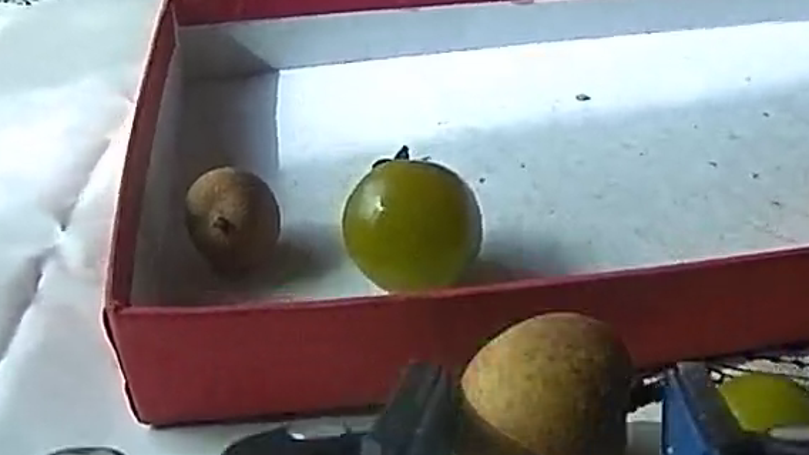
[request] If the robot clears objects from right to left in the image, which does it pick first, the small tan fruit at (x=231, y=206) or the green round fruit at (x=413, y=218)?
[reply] The green round fruit
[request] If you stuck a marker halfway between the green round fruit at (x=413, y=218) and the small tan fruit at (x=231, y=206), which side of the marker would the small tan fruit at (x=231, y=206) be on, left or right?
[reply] Left
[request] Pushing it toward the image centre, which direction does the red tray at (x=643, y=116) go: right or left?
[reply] Left
